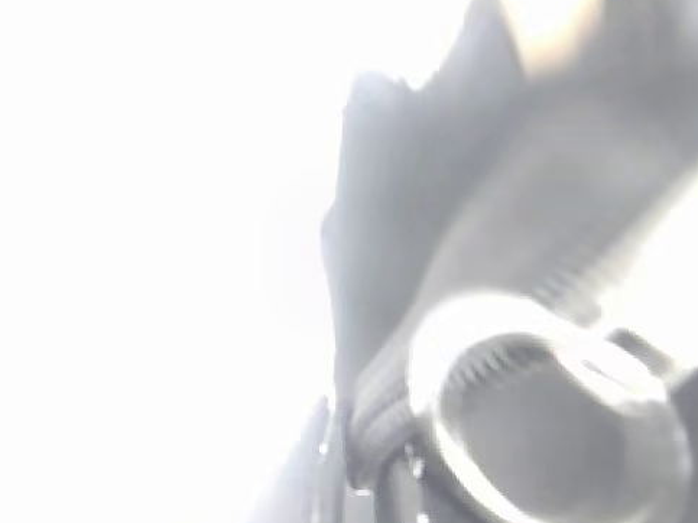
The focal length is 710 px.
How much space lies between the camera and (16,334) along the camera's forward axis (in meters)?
0.182

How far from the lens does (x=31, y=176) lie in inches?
8.03

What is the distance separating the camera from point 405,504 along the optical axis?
0.270 ft

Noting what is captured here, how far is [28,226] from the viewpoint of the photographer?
7.74 inches

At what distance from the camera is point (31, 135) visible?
21.0cm

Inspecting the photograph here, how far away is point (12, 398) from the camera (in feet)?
0.574

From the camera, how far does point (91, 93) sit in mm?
218

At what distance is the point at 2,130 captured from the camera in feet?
0.693
